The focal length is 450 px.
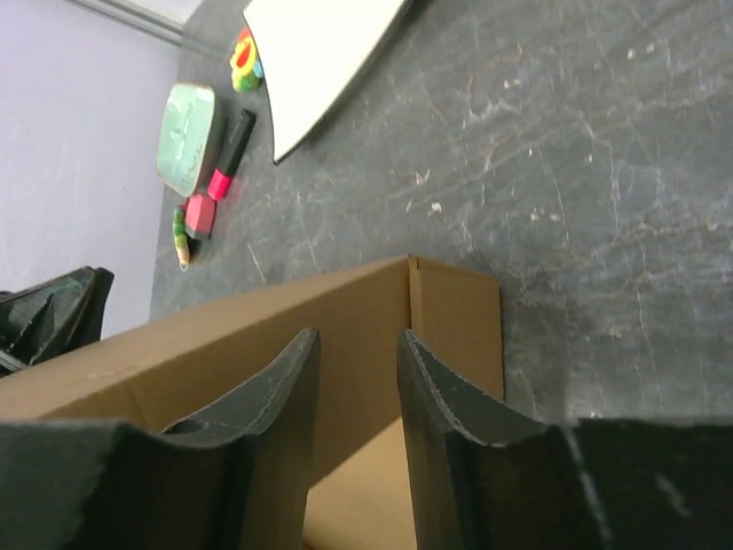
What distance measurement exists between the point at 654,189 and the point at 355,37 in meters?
0.230

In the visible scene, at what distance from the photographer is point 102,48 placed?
0.722 metres

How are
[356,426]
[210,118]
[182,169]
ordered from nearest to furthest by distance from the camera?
[356,426]
[210,118]
[182,169]

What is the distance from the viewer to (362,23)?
1.022 ft

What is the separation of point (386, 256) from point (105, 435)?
0.263 m

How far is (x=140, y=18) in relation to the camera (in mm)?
744

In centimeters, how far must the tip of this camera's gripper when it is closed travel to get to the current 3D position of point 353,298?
1.7

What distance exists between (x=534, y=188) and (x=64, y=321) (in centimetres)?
33.5

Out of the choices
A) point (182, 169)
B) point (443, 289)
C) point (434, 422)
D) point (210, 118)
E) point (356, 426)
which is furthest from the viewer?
point (182, 169)

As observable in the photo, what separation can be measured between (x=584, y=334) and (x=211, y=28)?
65.3 cm

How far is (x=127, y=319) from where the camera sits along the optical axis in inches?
29.92

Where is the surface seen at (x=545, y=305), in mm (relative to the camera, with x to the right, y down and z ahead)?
(83, 13, 205)

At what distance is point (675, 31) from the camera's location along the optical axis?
0.175 metres

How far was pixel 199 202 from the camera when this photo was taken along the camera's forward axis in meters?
0.528

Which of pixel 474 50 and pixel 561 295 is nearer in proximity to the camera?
pixel 561 295

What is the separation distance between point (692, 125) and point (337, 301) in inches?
5.88

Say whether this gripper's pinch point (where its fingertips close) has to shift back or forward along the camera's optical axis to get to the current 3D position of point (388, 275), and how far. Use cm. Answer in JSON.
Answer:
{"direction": "forward", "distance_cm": 2.3}

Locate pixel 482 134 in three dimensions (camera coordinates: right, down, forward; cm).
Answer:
(6.4, -7.7, 24.3)

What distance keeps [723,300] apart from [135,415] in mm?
189

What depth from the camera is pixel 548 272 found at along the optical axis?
0.206 meters

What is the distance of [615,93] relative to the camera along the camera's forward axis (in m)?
0.190

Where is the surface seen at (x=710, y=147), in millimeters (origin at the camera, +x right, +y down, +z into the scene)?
(127, -47, 162)

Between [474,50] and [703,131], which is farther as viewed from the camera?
[474,50]

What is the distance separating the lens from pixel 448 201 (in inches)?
10.11

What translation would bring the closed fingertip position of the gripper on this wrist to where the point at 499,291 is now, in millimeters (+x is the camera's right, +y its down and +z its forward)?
(69, -13, 74)

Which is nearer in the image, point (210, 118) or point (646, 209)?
point (646, 209)

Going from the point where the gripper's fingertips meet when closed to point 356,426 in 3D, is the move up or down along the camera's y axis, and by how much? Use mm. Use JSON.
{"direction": "down", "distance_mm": 33}
